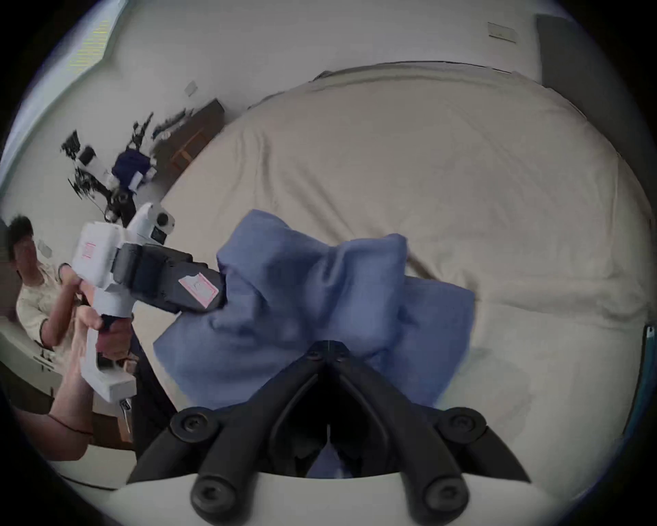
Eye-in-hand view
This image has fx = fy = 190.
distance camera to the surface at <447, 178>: 0.18 meters
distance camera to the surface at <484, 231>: 0.14 meters
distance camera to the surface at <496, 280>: 0.12 meters
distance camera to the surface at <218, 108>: 1.11 meters
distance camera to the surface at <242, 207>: 0.31 meters
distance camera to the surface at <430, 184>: 0.19 meters
